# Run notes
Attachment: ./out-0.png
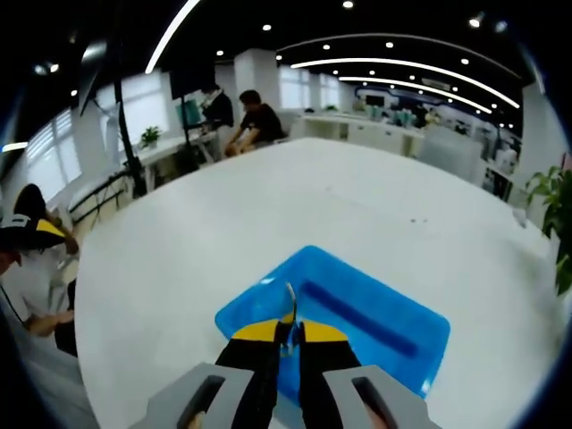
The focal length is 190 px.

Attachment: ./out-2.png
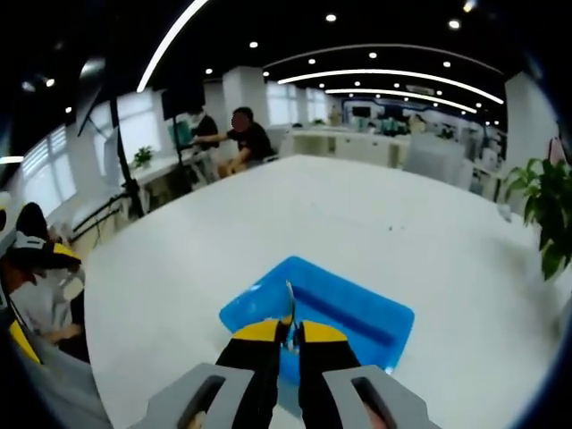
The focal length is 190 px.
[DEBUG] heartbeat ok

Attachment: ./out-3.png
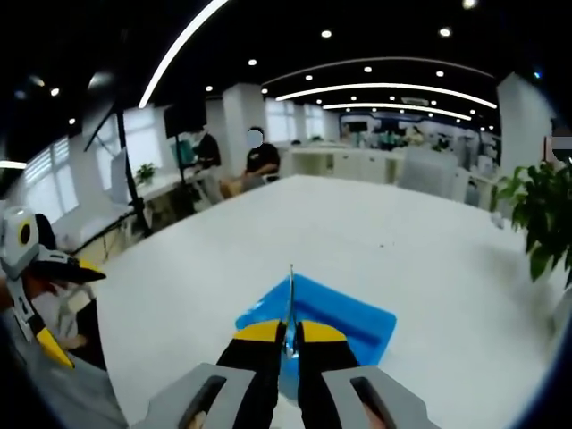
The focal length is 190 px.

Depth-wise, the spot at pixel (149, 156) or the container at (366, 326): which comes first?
The container at (366, 326)

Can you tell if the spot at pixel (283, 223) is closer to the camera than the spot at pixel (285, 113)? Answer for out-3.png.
Yes

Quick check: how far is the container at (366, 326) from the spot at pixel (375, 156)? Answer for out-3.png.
234.2 cm

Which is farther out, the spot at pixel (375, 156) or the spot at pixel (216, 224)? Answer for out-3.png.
The spot at pixel (375, 156)

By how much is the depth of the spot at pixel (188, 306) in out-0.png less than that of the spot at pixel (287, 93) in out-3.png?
385.1 cm

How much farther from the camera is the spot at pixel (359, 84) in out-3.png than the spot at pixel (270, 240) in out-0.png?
275.3 cm

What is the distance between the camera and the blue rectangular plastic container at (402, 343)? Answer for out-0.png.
13.6 cm

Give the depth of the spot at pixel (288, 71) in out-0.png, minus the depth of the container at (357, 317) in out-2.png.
335.7 cm

